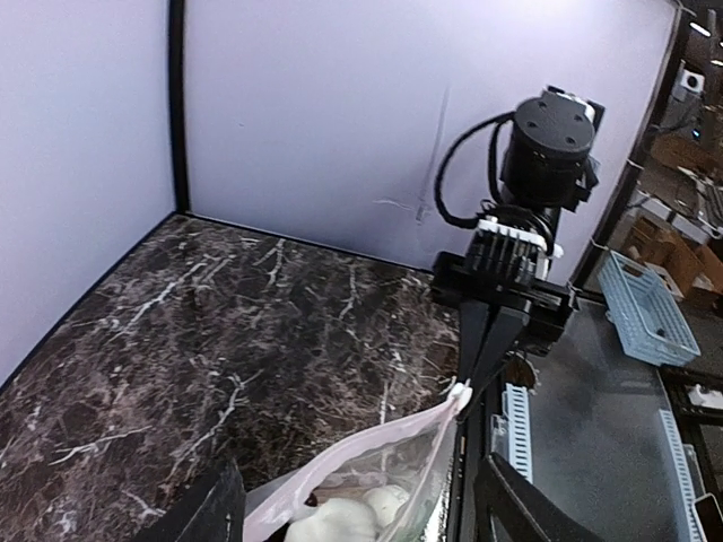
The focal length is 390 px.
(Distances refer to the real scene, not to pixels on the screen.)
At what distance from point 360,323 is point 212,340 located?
262mm

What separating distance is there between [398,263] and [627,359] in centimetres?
57.4

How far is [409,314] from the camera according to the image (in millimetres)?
729

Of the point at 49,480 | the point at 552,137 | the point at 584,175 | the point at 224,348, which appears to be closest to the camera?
the point at 552,137

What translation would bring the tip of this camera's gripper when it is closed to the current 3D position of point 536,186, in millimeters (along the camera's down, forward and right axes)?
(-112, 147, 123)

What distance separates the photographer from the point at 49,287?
0.555 meters

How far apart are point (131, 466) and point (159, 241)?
531 millimetres

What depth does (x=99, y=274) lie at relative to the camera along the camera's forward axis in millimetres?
693

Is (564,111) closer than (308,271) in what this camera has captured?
Yes

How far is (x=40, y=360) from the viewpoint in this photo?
499 millimetres

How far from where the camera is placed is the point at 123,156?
69.0cm

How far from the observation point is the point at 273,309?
27.23 inches

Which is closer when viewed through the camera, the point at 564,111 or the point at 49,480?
the point at 564,111

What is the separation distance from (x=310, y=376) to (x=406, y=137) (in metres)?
0.500

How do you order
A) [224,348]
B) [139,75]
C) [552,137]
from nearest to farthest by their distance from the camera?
[552,137]
[224,348]
[139,75]

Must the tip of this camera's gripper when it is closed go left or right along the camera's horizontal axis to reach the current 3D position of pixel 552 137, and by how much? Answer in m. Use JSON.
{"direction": "right", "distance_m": 0.125}

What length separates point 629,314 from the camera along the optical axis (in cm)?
69.9

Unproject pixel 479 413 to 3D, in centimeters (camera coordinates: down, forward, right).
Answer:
(22.3, 56.4, 20.2)

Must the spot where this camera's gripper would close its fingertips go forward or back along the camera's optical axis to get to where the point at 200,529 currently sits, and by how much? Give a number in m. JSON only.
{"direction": "back", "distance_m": 0.033}

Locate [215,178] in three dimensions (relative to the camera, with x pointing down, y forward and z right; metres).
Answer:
(-0.235, 0.911, -0.342)

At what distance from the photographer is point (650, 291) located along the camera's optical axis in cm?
82.0

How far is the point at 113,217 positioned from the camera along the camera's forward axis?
27.70 inches

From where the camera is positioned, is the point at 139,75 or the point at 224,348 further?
the point at 139,75

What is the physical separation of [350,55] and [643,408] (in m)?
0.910

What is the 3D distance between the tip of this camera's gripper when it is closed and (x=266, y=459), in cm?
43.7

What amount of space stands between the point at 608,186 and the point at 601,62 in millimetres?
265

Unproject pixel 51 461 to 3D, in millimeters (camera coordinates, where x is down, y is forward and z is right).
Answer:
(262, 381, -419)
